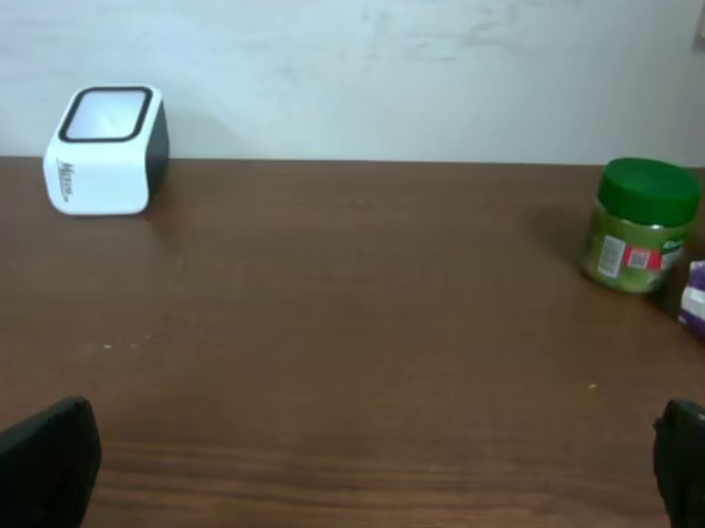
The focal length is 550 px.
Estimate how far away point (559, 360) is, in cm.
35.4
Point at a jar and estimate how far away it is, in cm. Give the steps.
Pixel: (649, 191)
Endpoints: (621, 291), (658, 161)
Size in pixels = √((658 - 621)² + (291 - 161)²) = 135 px
Physical size ≈ 9.9 cm
Distance = focal length × physical size / size in pixels = 550 × 9.9 / 135 = 40.3 cm
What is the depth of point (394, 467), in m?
0.283
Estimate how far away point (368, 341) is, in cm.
36.6
